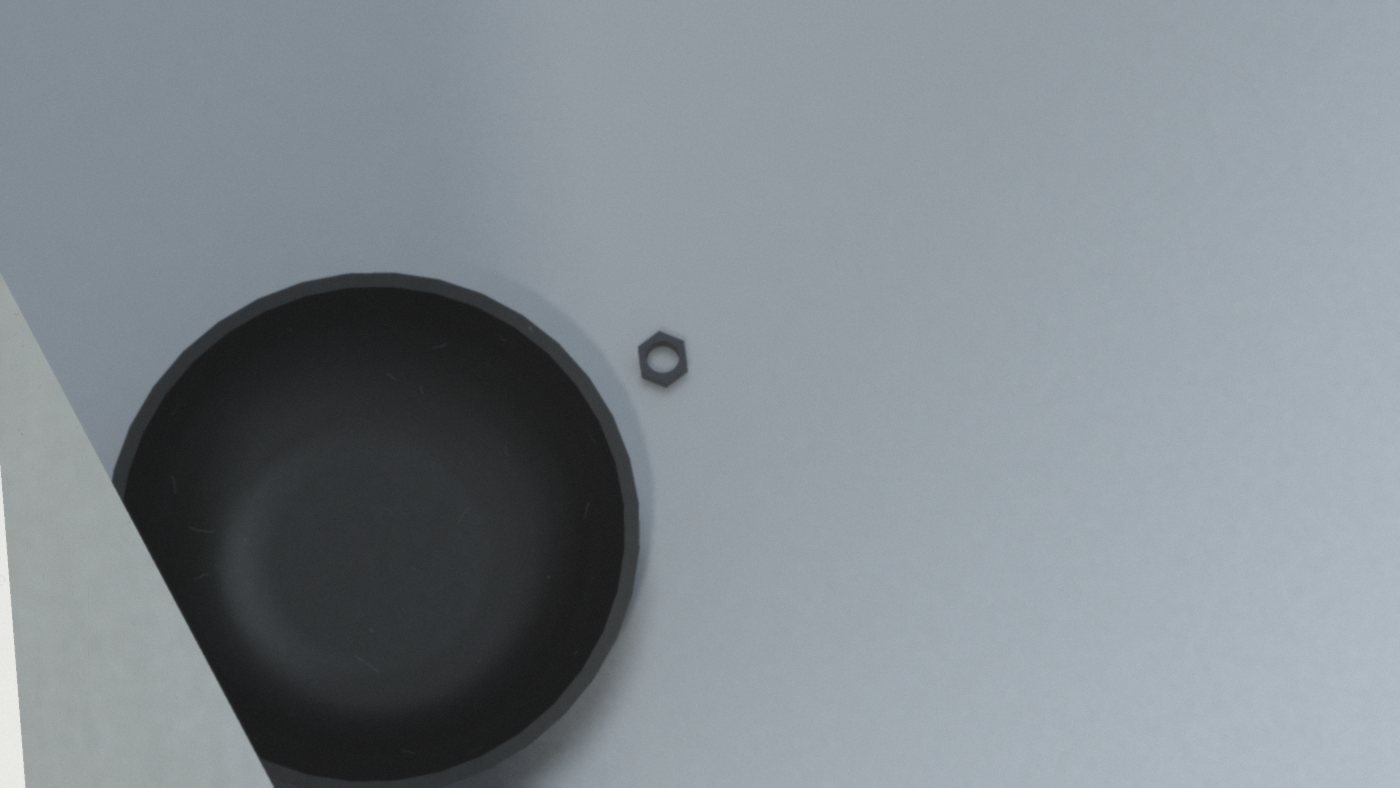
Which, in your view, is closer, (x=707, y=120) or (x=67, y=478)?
(x=67, y=478)

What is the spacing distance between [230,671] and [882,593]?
133mm

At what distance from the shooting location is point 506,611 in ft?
3.489

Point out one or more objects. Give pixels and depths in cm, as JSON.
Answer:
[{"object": "bowl", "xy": [386, 526], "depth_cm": 106.8}]

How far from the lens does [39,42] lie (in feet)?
3.593

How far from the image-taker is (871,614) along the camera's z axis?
42.02 inches

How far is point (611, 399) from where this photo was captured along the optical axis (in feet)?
3.535

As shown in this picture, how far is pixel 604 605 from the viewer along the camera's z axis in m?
1.042

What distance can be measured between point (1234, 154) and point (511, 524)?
0.555 ft

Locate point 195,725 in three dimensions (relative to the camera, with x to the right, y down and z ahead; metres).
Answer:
(-0.078, 0.051, 0.808)

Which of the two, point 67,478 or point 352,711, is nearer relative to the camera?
point 67,478

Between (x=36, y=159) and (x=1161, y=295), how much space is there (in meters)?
0.235

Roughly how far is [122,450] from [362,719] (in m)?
0.073

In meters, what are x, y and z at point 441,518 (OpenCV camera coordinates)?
(-0.053, 0.025, 1.068)

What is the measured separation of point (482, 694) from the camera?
1.054 metres

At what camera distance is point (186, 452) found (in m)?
1.058

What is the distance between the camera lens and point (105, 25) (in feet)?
3.595
